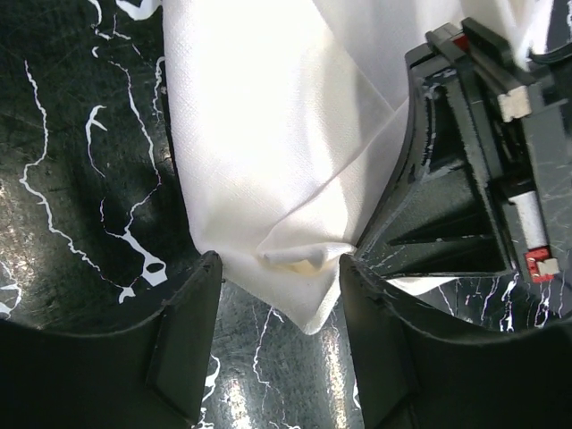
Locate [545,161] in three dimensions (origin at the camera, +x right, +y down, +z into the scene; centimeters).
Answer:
(8.5, -1.9, 11.3)

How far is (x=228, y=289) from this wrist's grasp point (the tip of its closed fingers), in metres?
0.043

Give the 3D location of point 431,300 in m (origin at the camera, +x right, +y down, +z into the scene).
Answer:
(0.108, 0.062, 0.260)

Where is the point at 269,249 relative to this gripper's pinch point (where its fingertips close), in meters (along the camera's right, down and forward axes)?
(-0.007, -0.004, 0.018)

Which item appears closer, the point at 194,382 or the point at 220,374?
the point at 194,382

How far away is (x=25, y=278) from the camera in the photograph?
0.134 m

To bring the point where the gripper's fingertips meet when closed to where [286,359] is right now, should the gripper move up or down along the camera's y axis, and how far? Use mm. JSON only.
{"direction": "down", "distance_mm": 64}

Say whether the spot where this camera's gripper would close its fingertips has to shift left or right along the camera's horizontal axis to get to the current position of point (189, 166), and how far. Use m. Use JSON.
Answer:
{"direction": "left", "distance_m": 0.040}

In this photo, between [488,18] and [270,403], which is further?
[270,403]

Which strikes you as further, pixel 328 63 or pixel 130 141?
pixel 328 63

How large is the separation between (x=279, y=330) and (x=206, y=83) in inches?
5.29

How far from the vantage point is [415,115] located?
143mm

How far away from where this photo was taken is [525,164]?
0.403 ft

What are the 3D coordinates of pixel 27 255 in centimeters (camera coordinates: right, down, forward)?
(-10.0, 1.4, 13.3)

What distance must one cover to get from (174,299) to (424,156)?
104mm

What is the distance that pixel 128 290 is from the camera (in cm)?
15.4

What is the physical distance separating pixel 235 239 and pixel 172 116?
0.060 meters

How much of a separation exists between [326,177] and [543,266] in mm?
102

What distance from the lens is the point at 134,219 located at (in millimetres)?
149

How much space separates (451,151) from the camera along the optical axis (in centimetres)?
13.2

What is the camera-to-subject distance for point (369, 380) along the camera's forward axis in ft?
0.333

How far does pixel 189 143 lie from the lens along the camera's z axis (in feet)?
0.486

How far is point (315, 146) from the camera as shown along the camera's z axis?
0.577ft

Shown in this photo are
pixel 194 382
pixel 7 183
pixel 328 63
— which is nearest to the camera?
pixel 194 382

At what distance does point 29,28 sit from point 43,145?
0.040 metres

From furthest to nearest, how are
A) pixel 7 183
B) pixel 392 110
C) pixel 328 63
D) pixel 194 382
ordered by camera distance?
pixel 392 110, pixel 328 63, pixel 7 183, pixel 194 382

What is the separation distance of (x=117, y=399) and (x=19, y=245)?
10.3 cm
